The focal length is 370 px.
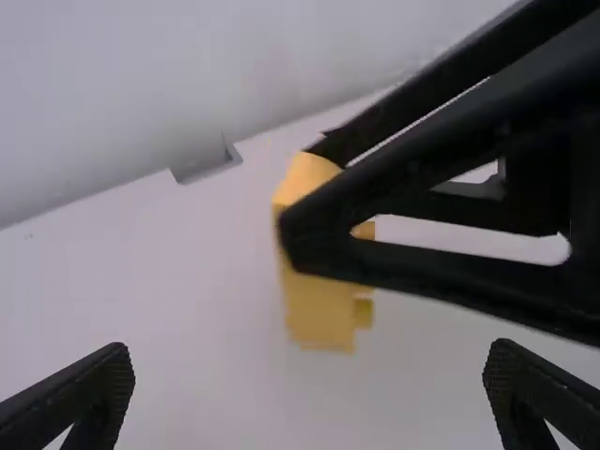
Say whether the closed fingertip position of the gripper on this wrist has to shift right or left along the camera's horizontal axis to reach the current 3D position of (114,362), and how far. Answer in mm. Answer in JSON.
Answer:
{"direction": "left", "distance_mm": 47}

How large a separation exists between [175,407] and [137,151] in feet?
0.784

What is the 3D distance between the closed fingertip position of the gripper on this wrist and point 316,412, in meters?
0.142

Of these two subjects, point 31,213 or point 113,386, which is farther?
point 31,213

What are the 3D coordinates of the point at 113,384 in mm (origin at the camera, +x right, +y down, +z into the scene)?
(-46, 37, 86)

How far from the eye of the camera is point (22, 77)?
264 millimetres

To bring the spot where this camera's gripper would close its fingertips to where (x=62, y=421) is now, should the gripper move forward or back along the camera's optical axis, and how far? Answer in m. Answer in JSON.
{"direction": "back", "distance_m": 0.026}

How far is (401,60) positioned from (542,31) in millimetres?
399

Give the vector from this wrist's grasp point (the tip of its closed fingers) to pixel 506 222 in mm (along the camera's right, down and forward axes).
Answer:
(60, -36, 15)

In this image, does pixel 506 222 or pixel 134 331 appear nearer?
pixel 506 222

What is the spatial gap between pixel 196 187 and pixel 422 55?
328mm

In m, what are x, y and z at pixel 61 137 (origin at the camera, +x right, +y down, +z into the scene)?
(-0.207, -0.077, 0.305)

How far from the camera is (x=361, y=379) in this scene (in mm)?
228

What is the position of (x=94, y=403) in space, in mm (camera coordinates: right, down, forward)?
(-46, 38, 79)

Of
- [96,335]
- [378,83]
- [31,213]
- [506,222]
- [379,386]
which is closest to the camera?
[506,222]

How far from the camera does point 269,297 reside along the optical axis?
0.868 ft

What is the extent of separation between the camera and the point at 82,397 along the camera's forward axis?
0.074m

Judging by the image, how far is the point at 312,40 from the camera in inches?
14.41

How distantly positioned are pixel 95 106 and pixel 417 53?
36.6cm

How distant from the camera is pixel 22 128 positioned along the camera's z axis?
0.286 meters

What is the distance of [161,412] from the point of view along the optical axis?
21.6 cm

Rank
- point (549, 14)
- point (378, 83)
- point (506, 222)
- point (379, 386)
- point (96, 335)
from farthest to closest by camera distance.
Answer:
point (378, 83) > point (96, 335) > point (379, 386) > point (506, 222) > point (549, 14)

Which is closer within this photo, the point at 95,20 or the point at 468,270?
the point at 468,270

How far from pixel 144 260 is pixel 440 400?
232 mm

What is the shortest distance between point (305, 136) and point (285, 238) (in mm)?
323

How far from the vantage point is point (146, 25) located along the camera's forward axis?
0.928 ft

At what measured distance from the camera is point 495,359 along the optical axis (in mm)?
90
